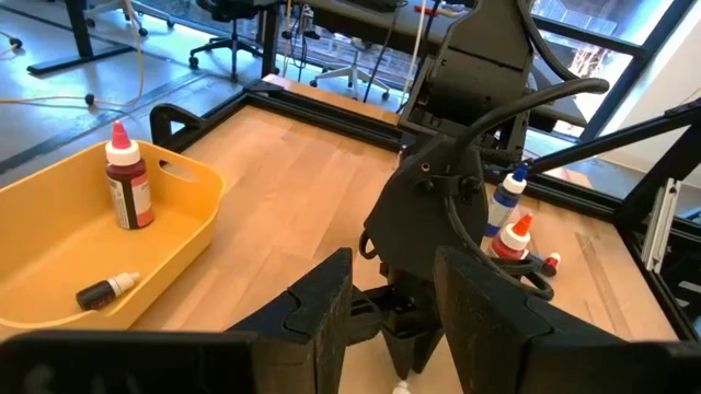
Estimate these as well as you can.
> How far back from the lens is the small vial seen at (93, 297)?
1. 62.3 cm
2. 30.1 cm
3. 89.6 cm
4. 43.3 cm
2. 30.1 cm
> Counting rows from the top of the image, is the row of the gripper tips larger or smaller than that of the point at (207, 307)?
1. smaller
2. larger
1. smaller
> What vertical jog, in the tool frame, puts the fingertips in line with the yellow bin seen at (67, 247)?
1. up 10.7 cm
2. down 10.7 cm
2. down 10.7 cm
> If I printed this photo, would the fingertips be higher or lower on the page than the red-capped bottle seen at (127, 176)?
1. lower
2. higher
1. lower
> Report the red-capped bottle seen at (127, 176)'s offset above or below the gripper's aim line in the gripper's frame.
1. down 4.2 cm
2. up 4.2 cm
1. down 4.2 cm
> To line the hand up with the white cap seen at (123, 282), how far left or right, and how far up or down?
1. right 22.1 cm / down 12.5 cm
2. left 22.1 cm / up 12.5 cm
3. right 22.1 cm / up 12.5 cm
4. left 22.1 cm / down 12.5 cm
4. left 22.1 cm / down 12.5 cm
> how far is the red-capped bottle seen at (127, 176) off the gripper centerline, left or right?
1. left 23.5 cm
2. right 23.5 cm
1. left 23.5 cm
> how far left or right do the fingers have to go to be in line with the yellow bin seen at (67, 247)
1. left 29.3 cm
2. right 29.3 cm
1. left 29.3 cm
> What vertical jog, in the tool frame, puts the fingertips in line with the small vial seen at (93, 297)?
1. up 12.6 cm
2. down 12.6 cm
2. down 12.6 cm
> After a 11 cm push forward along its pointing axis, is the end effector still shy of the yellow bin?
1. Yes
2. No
1. Yes
